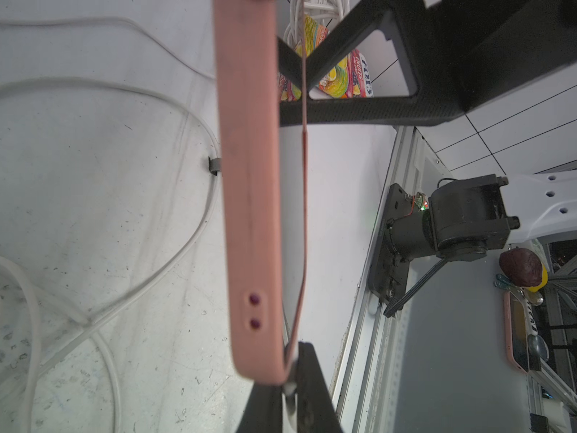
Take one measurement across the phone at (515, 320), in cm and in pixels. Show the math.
Physical size ~ 15.9 cm
Endpoints: (515, 294), (517, 368)
Apparent size = sqrt((517 - 515)**2 + (368 - 294)**2) = 74 px
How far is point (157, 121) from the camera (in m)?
0.236
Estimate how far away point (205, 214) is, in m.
0.240
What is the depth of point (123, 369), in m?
0.178
